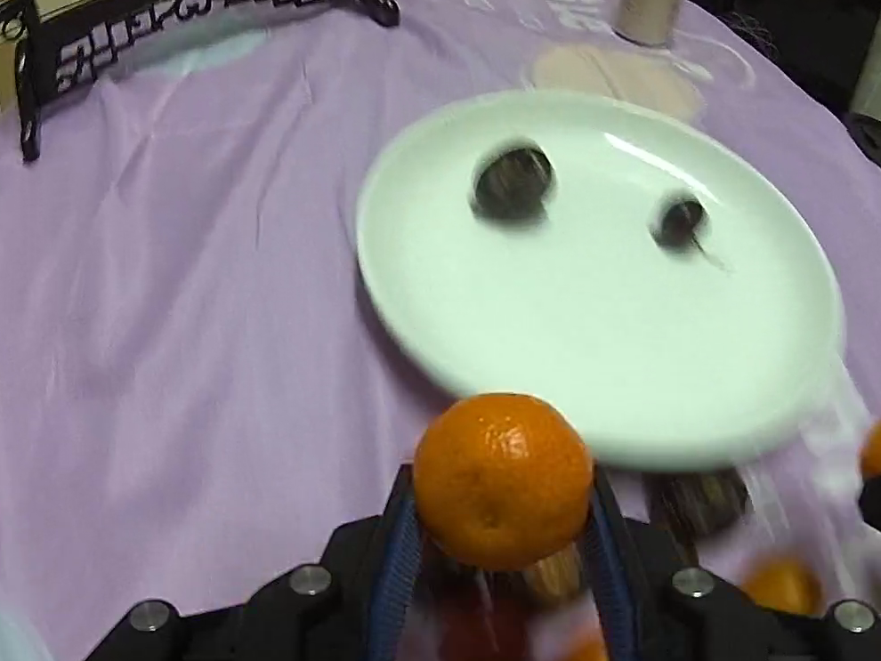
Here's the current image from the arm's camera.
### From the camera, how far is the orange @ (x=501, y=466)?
4.1 inches

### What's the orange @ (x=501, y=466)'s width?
1.4 inches

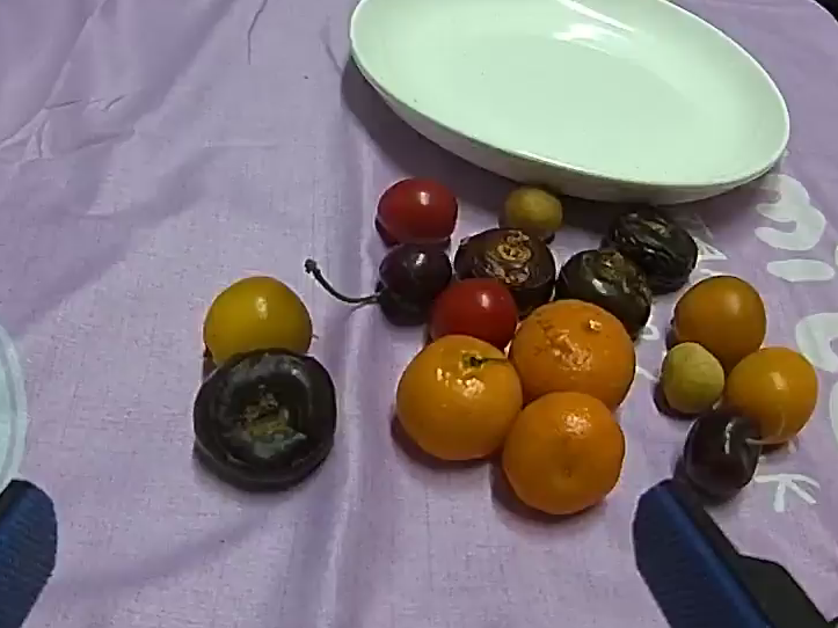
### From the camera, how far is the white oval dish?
15.6 inches

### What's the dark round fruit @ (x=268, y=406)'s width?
1.7 inches

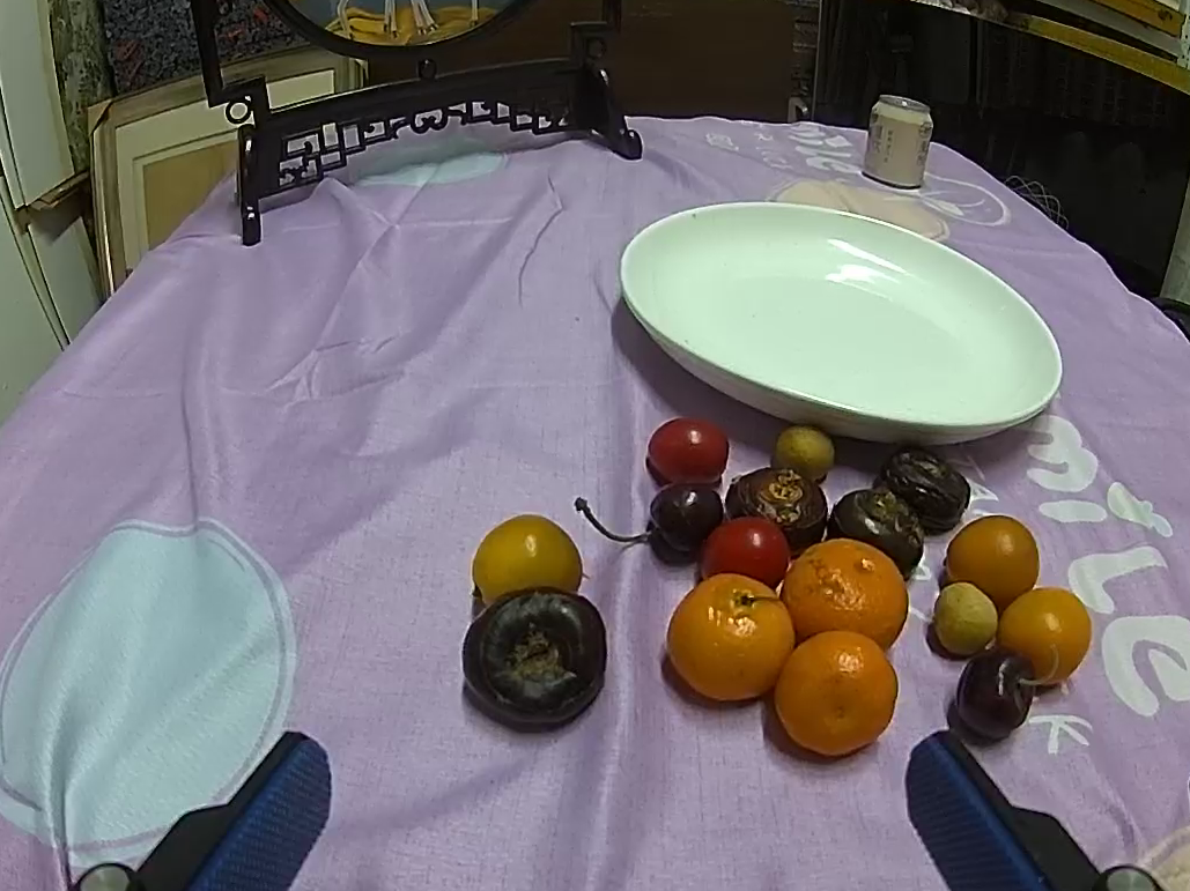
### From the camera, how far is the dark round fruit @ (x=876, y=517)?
10.2 inches

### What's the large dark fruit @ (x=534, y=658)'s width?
1.7 inches

